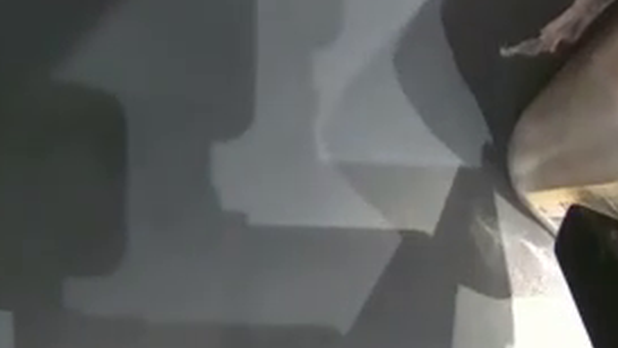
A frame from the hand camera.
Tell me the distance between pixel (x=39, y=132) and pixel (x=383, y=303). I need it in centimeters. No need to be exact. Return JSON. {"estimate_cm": 9}
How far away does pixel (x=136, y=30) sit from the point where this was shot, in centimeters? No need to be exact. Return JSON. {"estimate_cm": 18}
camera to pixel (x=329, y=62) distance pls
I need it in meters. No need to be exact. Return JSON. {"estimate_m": 0.18}
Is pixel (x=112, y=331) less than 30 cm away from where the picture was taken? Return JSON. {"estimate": true}
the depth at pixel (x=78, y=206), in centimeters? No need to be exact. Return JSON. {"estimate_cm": 18}
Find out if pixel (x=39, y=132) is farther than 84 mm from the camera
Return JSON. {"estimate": true}
